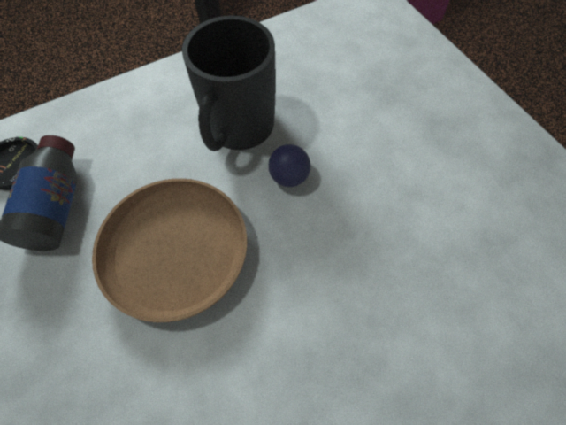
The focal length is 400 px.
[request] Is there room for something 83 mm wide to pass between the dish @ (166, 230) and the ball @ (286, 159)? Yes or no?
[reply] no
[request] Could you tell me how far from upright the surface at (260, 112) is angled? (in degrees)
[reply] 2
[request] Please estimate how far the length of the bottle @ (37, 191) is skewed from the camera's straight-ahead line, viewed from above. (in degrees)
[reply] 0
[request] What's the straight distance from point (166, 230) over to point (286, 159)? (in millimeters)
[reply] 125
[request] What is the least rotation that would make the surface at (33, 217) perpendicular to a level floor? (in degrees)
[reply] 59
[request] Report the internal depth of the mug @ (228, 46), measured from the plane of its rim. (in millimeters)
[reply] 95
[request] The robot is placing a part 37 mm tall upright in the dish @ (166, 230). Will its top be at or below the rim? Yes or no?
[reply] no
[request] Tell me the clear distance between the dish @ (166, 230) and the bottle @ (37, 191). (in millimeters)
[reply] 32
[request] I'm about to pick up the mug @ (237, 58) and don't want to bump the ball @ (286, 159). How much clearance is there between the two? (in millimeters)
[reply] 28
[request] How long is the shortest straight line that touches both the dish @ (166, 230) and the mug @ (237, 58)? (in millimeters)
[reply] 30
